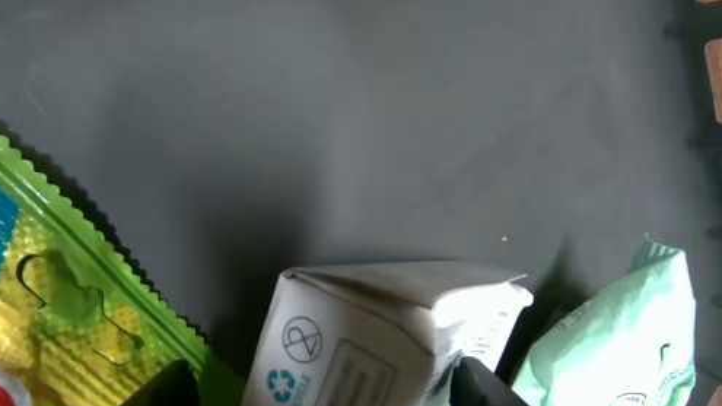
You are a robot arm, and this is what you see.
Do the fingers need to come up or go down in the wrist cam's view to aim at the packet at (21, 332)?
up
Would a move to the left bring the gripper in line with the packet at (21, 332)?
yes
